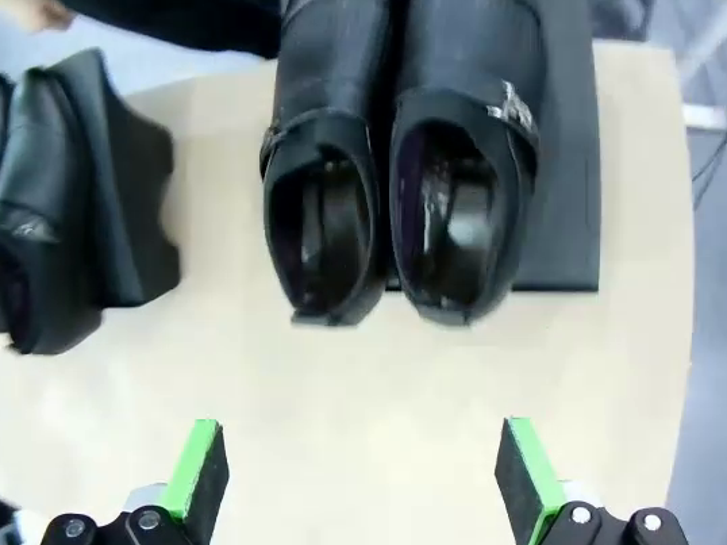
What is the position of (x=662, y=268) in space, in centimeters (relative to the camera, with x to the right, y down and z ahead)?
(25.0, -0.6, 35.7)

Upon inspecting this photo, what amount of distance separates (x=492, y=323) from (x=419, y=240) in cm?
17.3

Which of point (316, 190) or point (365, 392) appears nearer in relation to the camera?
point (316, 190)

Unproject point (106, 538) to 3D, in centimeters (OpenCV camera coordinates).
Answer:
(-5.6, 5.7, 8.5)

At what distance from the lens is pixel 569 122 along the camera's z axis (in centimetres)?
29.4

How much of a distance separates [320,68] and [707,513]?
4.839 ft

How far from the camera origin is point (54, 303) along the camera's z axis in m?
0.37

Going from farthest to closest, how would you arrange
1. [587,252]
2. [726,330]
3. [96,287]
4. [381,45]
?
[726,330]
[96,287]
[587,252]
[381,45]

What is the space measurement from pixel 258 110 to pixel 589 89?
30.3 centimetres

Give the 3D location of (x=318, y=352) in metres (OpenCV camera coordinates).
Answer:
(-0.041, 0.073, 0.444)

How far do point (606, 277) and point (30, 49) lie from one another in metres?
2.36

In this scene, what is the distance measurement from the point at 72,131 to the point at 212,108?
0.474 ft

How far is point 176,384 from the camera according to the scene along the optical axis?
49.4 cm

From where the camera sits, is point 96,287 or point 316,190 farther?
point 96,287

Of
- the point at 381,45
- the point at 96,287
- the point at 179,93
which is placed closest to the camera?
the point at 381,45

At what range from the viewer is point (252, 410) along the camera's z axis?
0.47 meters

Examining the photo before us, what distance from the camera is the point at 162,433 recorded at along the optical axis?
19.84 inches

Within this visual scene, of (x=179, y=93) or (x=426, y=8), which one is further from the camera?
(x=179, y=93)

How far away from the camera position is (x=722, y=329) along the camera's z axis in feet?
3.33

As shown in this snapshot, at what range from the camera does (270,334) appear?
457mm

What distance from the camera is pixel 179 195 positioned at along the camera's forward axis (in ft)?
1.57

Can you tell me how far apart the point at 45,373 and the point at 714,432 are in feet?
4.84

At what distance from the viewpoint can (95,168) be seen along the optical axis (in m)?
0.39
